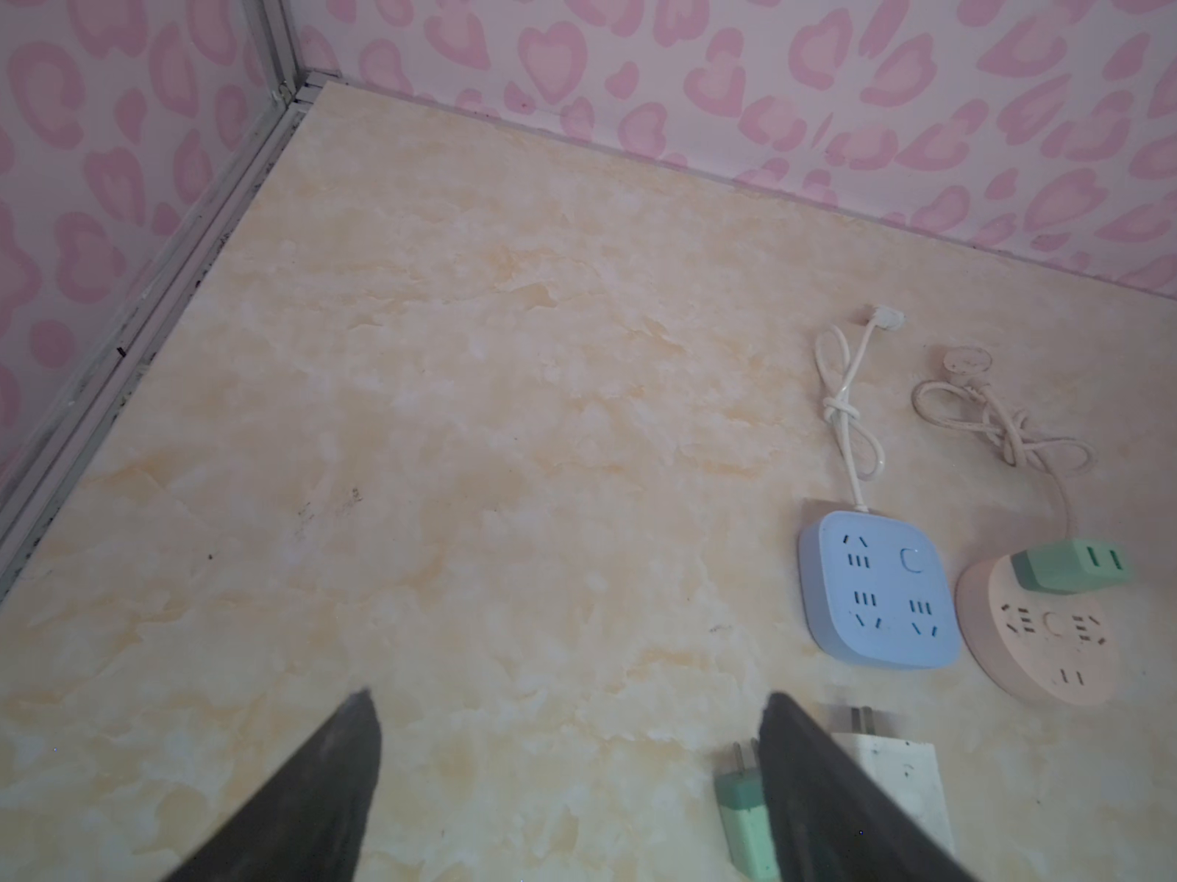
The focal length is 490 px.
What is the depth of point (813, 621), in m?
0.352
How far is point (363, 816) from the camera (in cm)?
8.6
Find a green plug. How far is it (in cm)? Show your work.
Location: (1076, 564)
Edge pixels: (1066, 539), (1077, 592)
Apparent size = √((1077 - 1066)² + (592 - 539)²) = 54 px
Actual size ≈ 3.6 cm
Distance from the camera = focal length × actual size / apparent size = 490 × 3.6 / 54 = 32.7 cm
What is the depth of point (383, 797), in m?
0.275
